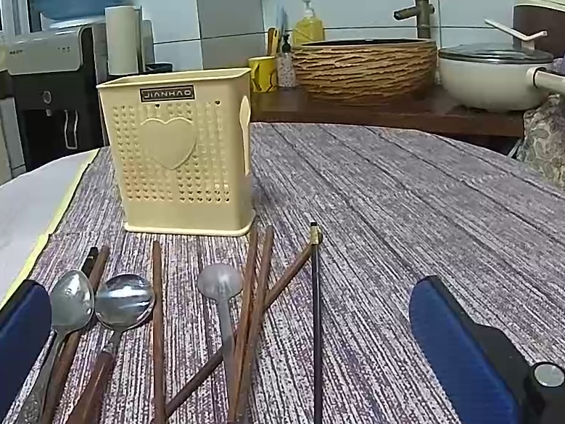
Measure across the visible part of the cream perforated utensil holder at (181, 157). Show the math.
Physical size ≈ 13.6 cm
Edges: (112, 157), (250, 152)
Apparent size = √((250 − 112)² + (157 − 152)²) = 138 px
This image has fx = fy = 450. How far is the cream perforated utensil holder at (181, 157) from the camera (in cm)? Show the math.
Depth = focal length × physical size / apparent size = 450 × 13.6 / 138 = 44.3 cm
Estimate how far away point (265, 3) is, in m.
1.44
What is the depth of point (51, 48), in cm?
101.4
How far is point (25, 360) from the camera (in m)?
0.09
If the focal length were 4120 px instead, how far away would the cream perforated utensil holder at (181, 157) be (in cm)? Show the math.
Depth = focal length × physical size / apparent size = 4120 × 13.6 / 138 = 406.0 cm
